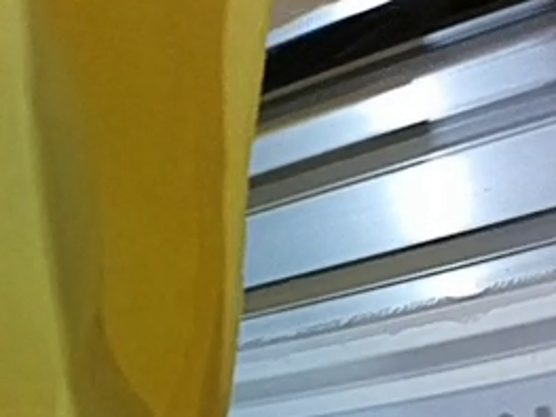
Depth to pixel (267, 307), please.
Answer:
19.0 cm
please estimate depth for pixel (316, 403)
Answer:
20.4 cm
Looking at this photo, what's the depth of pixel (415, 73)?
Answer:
14.9 cm
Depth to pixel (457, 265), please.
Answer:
17.2 cm
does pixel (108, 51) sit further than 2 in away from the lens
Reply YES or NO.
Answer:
YES
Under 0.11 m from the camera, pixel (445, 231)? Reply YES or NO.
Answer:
NO
